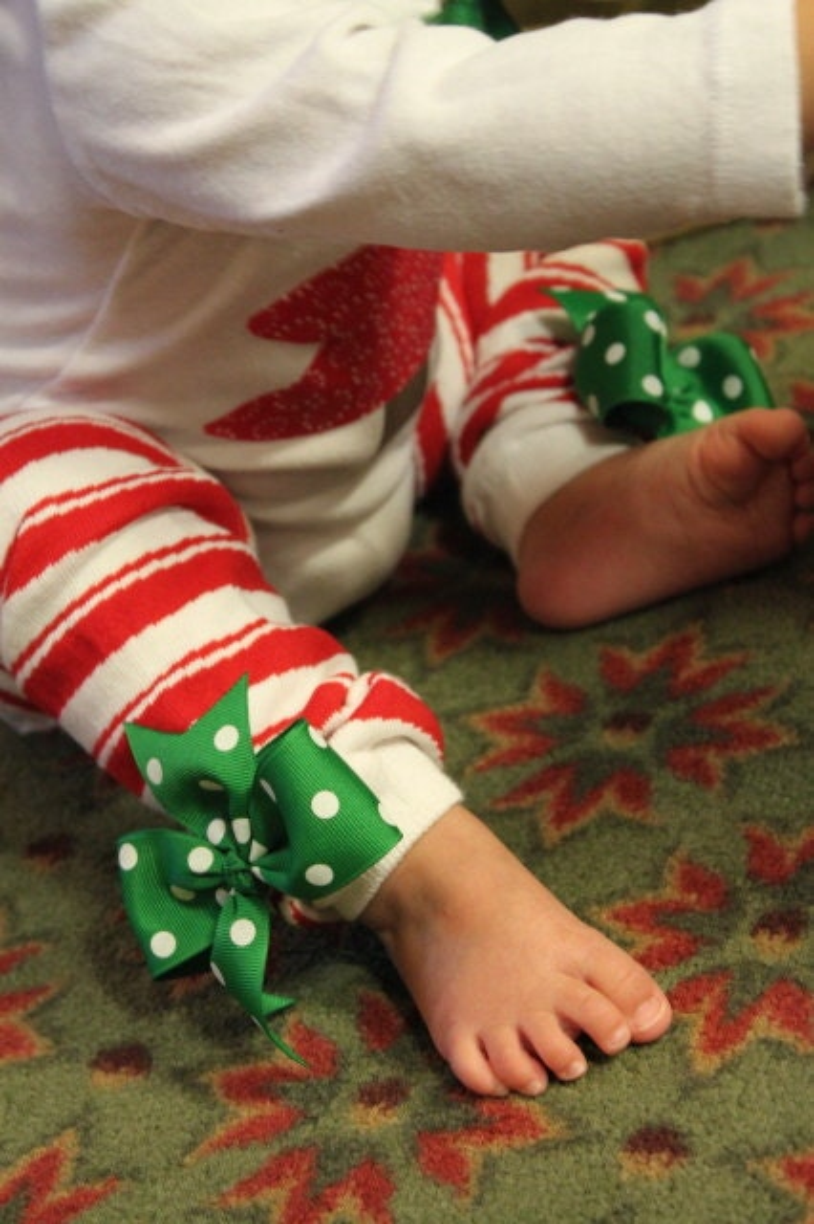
Camera distance of the green polka dot bow near column 241, row 844?
(a) 218 mm (b) 363 mm (c) 606 mm (d) 131 mm
Answer:
c
Straight-line distance, the green polka dot bow near column 241, row 844 to the ribbon tail near column 249, row 962?
(a) 4 mm (b) 8 mm (c) 16 mm (d) 33 mm
Answer:
d
What's the camera's distance to the ribbon tail near column 249, row 962?
(a) 1294 mm (b) 589 mm
Answer:
b
Looking at this photo, what's the depth of the red and white striped leg warmer near column 516, row 379?
(a) 423 mm (b) 776 mm
Answer:
b
From where this photo was taken, how far away is the point at column 339, row 616?
(a) 387 mm (b) 196 mm (c) 100 mm (d) 762 mm
Answer:
d
